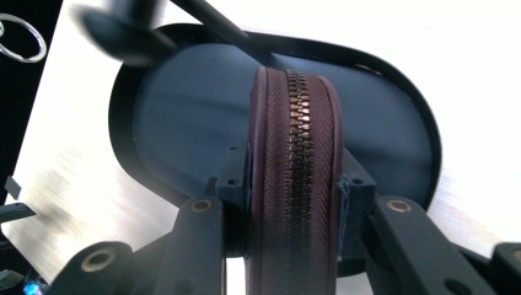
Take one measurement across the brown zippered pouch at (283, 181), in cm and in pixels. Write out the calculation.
True size ≈ 2.6 cm
Opposite edges: (252, 181), (336, 182)
Size in pixels = √((336 - 252)² + (182 - 181)²) = 84 px
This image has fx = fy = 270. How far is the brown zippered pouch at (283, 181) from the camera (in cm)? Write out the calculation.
Depth = focal length × true size / size in pixels = 270 × 2.6 / 84 = 8.4 cm
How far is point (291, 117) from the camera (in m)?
0.08
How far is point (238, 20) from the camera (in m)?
0.25
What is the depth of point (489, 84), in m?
0.16
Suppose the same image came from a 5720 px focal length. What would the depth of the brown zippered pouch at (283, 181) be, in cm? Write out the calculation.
Depth = focal length × true size / size in pixels = 5720 × 2.6 / 84 = 177.0 cm
